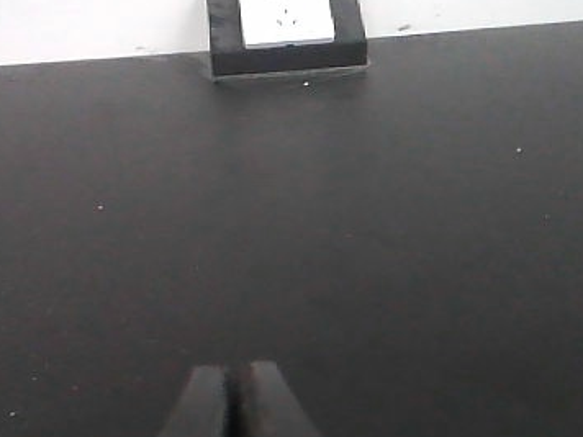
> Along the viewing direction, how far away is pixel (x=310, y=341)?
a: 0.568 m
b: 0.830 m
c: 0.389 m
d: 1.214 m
c: 0.389 m
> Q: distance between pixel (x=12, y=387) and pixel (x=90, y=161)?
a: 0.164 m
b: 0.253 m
b: 0.253 m
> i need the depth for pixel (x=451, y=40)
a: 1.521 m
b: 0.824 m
b: 0.824 m
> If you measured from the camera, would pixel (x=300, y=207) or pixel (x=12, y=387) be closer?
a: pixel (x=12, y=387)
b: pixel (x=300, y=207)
a: pixel (x=12, y=387)
